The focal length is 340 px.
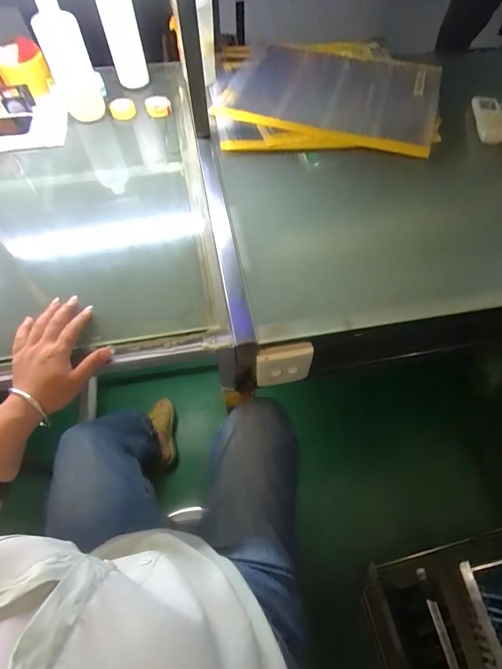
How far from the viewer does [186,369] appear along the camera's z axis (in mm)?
1302

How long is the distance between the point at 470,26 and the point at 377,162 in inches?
39.84

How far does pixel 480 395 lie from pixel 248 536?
119.5 centimetres

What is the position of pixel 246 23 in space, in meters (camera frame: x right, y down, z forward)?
(-0.011, -1.424, 1.838)

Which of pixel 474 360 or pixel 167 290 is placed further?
pixel 474 360

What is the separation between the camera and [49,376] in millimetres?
430

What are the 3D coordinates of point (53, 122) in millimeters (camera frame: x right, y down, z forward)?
(-396, -416, 779)

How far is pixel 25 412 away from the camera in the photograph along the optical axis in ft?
1.342

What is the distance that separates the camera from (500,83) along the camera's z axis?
101.8 cm

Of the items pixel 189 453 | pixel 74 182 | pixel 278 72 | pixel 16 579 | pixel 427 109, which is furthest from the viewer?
pixel 189 453

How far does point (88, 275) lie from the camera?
94.5 cm

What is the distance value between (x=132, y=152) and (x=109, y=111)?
95 mm

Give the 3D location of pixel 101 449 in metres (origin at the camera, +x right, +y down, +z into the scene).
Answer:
(-0.292, 0.233, 0.657)

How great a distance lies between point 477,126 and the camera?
0.752 meters

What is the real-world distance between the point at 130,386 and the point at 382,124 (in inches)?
43.11

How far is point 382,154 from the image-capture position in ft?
2.459

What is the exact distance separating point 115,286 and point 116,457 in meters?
0.477

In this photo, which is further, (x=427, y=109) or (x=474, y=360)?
(x=474, y=360)

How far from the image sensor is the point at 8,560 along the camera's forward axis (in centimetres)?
21.6

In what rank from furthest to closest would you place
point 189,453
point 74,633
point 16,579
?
point 189,453 → point 16,579 → point 74,633

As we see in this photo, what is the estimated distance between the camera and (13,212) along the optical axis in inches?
30.48

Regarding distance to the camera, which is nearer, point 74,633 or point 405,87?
point 74,633

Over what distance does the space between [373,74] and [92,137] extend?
670 mm
